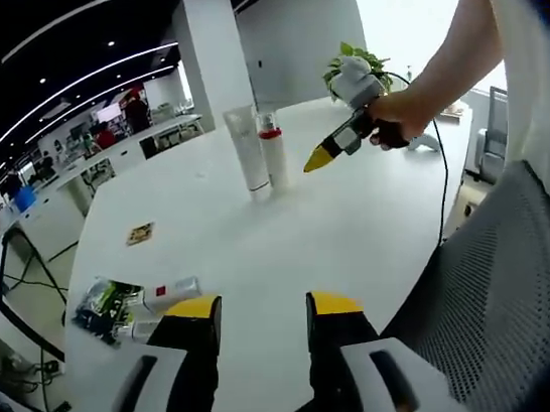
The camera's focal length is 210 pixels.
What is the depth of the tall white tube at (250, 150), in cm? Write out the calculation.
Physical span ≈ 15.9 cm
Edge pixels: (236, 107), (263, 187)
Span in the image = √((263 - 236)² + (187 - 107)²) = 84 px
Distance = focal length · physical span / span in the image = 210 · 15.9 / 84 = 39.8 cm
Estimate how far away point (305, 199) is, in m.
0.40
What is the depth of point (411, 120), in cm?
22.8
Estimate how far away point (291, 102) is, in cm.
317.3
